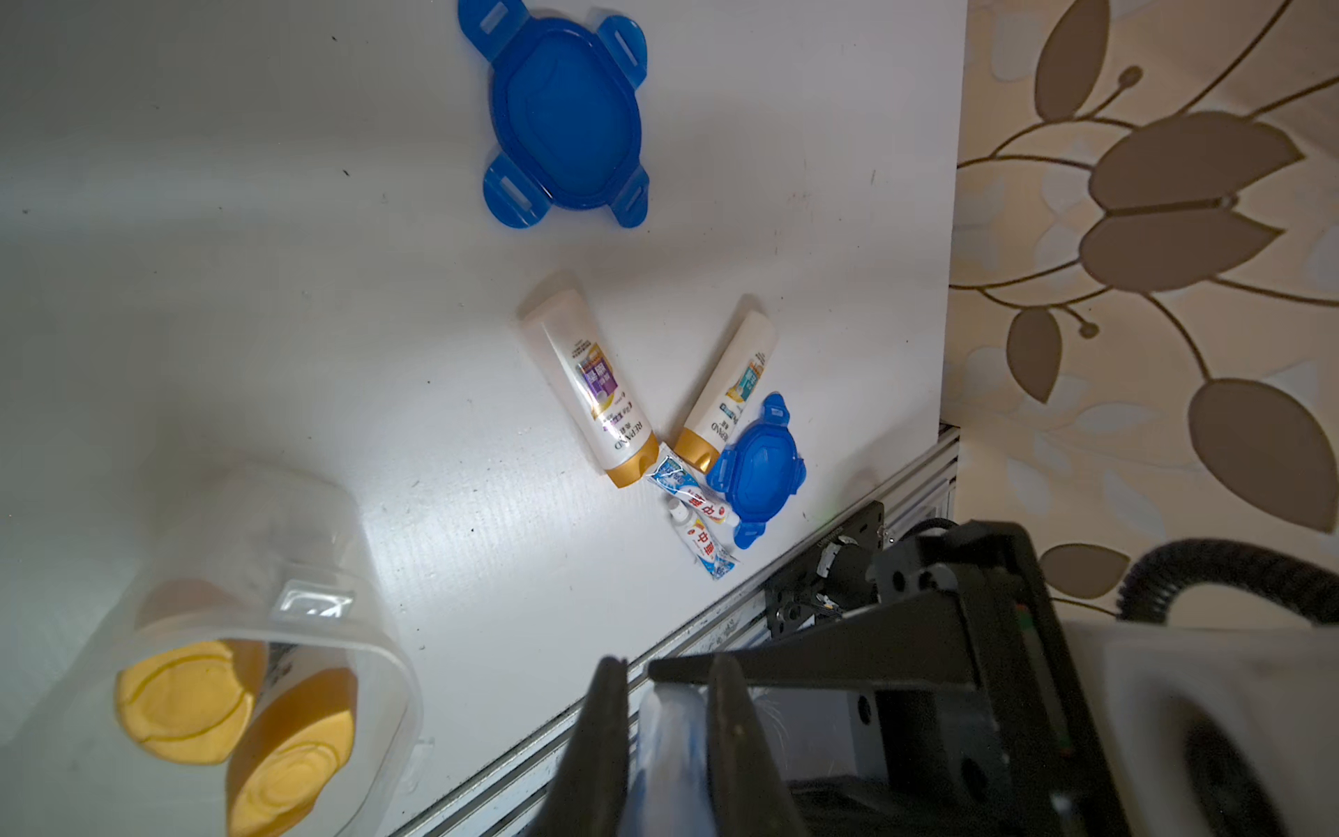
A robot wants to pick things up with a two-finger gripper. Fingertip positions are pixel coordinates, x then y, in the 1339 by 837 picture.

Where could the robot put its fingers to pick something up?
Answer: [[555, 423], [626, 370]]

